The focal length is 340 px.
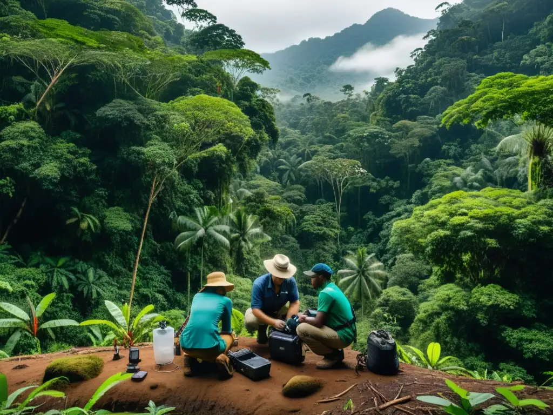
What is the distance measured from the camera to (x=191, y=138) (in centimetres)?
1508

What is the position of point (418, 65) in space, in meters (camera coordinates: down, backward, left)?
(-16.06, -38.47, -16.06)

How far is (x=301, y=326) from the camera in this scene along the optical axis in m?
3.33

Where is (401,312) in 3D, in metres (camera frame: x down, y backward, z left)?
(5.51, -17.89, -6.59)

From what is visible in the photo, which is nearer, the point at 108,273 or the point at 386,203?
the point at 108,273

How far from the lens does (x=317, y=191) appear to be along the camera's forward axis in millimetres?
35312

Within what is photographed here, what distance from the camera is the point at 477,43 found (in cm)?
3712

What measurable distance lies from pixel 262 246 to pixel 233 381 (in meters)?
20.6

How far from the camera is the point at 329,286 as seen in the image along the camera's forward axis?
11.1ft

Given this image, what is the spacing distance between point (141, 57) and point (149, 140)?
4.05 meters

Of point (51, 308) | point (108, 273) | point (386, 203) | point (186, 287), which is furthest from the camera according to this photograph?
point (386, 203)

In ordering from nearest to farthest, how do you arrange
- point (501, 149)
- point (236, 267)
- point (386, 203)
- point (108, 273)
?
point (108, 273), point (236, 267), point (501, 149), point (386, 203)

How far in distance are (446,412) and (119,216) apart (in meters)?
13.0

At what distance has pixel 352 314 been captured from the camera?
340 cm

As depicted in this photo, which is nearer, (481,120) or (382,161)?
(481,120)

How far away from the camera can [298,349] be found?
344 centimetres

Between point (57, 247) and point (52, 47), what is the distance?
23.4 ft

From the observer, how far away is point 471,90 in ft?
108

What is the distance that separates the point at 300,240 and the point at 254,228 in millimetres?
9986

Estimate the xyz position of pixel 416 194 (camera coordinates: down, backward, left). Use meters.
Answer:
(-1.04, -27.83, -11.49)

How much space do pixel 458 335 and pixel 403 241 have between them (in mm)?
3943

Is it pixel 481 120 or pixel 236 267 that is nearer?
pixel 481 120

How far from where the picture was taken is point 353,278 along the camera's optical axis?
20562 mm
